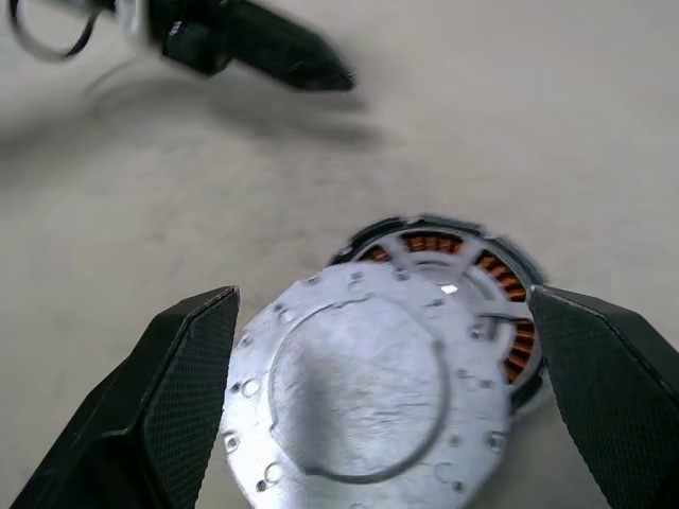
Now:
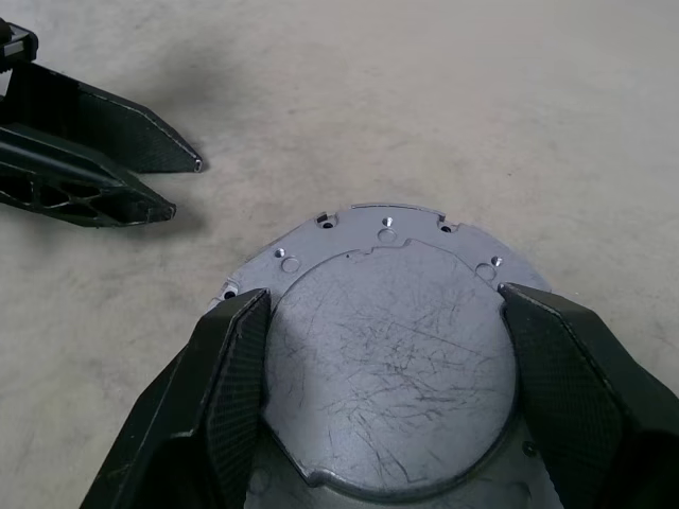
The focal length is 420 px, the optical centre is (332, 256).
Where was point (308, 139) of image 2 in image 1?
[425, 128]
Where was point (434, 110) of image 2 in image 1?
[520, 121]
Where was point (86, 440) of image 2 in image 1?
[285, 283]
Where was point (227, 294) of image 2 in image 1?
on the gripper
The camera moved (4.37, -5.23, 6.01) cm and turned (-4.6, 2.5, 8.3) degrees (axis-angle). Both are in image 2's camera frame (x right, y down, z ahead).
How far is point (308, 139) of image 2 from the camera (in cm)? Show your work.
Match in image 1: (425, 128)
Lens distortion: small
With the camera's turn undone = (425, 128) rotated by (4.6, -2.5, -8.3) degrees = (386, 80)
Shift in x = 386 - 308 = 78 px
Pixels from centre = 386 - 332 = 54 px
Depth = (focal length * move right - pixels from centre * move ahead) / shift = (420 * 4.37 - 54 * 6.01) / 78 = (1835.4 - 324.54) / 78 = 1510.86 / 78 = 19.4 cm
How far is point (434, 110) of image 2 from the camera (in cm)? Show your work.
Match in image 1: (520, 121)
Lens distortion: small
With the camera's turn undone = (520, 121) rotated by (4.6, -2.5, -8.3) degrees = (480, 60)
Shift in y = 60 - 110 = -50 px
Pixels from centre = 60 - 256 = -196 px
Depth = (focal length * move down - pixels from centre * move ahead) / shift = (420 * (-5.23) - (-196) * 6.01) / (-50) = (-2196.6 - (-1177.96)) / (-50) = -1018.64 / (-50) = 20.4 cm
